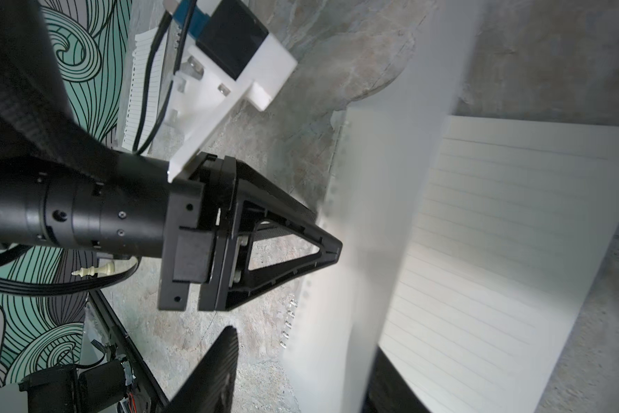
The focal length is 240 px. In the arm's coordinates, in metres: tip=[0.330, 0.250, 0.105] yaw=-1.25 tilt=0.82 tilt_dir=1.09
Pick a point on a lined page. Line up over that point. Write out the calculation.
Lined page: at (515, 221)
Where the gripper would land: (372, 291)
Gap right in the picture ≈ 0.080 m
Gap up in the picture ≈ 0.046 m
Picture right, in the arm's axes = (cos(yaw), sin(yaw)) = (cos(-1.25), sin(-1.25)) = (0.315, -0.949)
Picture up, in the arm's axes = (-sin(yaw), cos(yaw)) = (0.949, 0.315)
Move = gap right · picture right + gap up · picture up = 0.080 · (0.315, -0.949) + 0.046 · (0.949, 0.315) = (0.069, -0.061) m
Target = tip + move = (0.330, 0.250) + (0.069, -0.061) = (0.399, 0.189) m
Distance to move = √(0.069² + (-0.061)²) = 0.092 m
Already lined up (within 0.02 m)? 0.092 ≥ 0.02, so no
